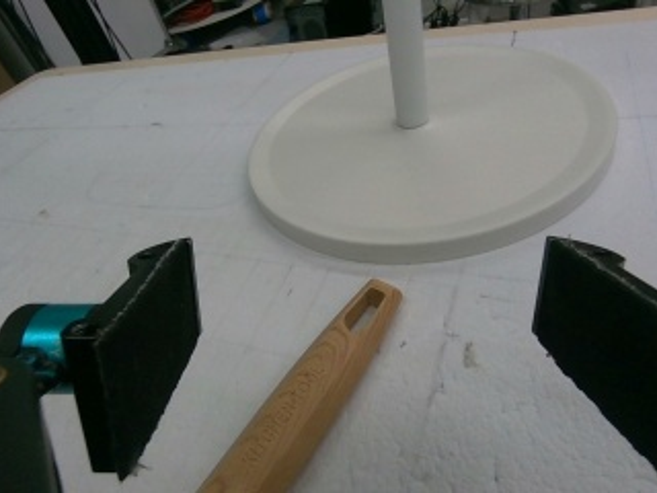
Query: How much distance lies between the surface at (368,173) and the surface at (473,411), point to point in m? Reply in plain English.
Result: They're about 0.132 m apart.
Query: How far does the wooden handle lie from the point of view of this shot in m? Reply in plain English.
Result: I'd estimate 0.151 m.
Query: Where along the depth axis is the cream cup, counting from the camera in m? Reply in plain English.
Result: I don't see the cream cup anywhere in the frame.
